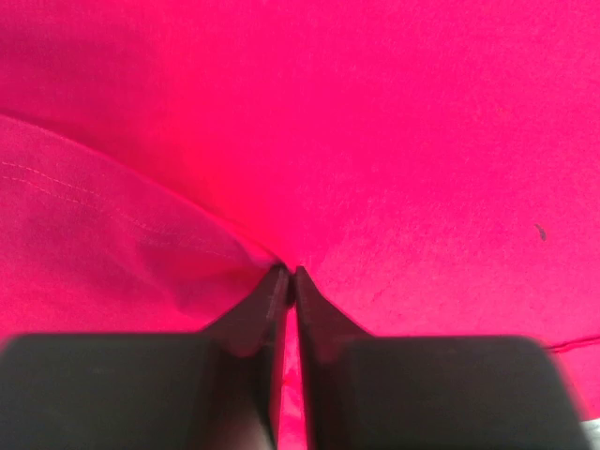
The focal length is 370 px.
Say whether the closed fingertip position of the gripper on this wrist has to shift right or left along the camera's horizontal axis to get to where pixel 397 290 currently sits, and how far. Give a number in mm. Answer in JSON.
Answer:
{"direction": "right", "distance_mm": 61}

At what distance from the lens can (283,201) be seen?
0.165 meters

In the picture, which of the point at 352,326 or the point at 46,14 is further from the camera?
the point at 46,14

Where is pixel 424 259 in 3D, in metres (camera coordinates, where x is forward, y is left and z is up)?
(0.204, -0.073, -0.017)

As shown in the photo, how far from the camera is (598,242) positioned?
0.240m

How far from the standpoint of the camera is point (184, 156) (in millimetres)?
145

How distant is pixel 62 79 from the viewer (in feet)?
0.407

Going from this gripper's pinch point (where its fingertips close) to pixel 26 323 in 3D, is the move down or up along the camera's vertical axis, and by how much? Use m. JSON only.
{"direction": "down", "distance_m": 0.022}

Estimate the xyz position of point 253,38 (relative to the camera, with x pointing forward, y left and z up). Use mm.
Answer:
(135, 14, 70)

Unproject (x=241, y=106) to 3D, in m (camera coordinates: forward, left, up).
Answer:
(0.144, 0.020, 0.048)

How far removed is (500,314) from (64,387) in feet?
0.880

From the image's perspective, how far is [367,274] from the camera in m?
0.197

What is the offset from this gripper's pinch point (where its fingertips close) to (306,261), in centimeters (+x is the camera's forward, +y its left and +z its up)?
(3.3, -0.8, 0.2)

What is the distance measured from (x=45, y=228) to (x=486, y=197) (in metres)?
0.208

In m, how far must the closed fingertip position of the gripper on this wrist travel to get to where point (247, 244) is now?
0.025

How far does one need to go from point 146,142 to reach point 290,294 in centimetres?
8.2

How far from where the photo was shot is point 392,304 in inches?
8.30

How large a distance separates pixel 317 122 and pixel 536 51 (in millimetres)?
112

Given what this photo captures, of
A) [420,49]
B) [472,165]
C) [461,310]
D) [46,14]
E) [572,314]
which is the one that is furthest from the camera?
[572,314]

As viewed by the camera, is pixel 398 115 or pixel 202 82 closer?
pixel 202 82

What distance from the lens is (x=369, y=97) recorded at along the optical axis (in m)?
0.157

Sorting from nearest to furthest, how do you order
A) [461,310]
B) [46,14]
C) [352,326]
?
[352,326] → [46,14] → [461,310]

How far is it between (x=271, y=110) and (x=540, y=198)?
16.6cm

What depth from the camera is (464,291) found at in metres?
0.223

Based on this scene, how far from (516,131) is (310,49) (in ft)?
0.387

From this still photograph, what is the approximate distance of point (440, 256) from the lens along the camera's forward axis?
8.12 inches
